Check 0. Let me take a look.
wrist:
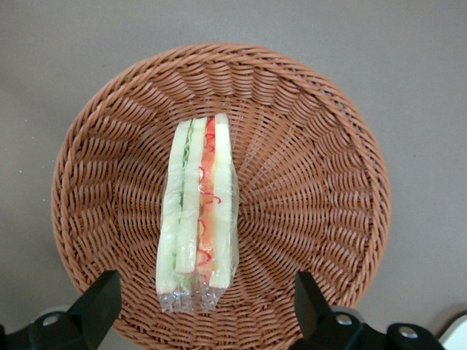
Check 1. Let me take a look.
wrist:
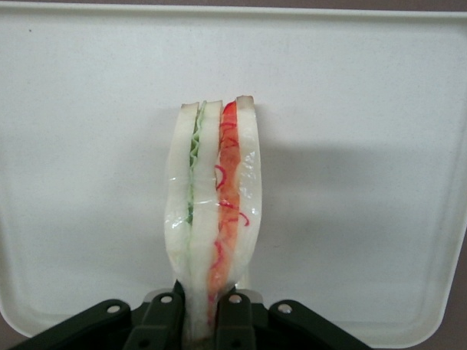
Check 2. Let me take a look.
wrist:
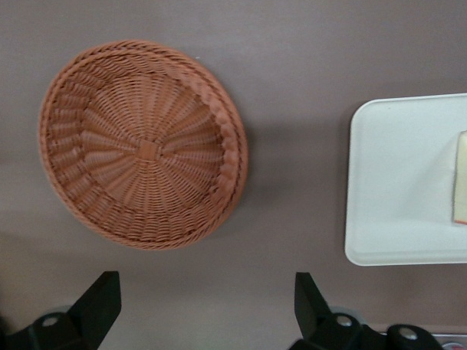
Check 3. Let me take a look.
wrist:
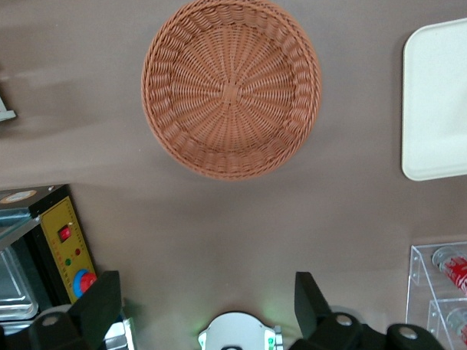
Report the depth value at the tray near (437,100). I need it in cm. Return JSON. {"estimate_cm": 52.0}
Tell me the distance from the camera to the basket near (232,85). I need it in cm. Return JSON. {"estimate_cm": 52.2}
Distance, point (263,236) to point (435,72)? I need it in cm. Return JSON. {"estimate_cm": 43.1}
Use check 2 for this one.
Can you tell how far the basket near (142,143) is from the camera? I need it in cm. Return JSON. {"estimate_cm": 44.3}
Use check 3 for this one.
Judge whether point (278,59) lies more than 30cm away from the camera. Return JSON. {"estimate": true}
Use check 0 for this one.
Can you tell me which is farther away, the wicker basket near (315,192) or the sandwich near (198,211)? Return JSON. {"estimate": "wicker basket"}
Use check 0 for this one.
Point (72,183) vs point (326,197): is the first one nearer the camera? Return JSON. {"estimate": true}
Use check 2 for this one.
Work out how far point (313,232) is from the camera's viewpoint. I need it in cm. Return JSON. {"estimate_cm": 48.4}
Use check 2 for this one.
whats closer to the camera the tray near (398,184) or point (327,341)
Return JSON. {"estimate": "point (327,341)"}
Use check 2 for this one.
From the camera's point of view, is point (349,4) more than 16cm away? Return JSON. {"estimate": true}
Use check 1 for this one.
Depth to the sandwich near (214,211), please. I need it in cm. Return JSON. {"estimate_cm": 12.8}
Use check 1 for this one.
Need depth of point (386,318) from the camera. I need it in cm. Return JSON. {"estimate_cm": 26.1}
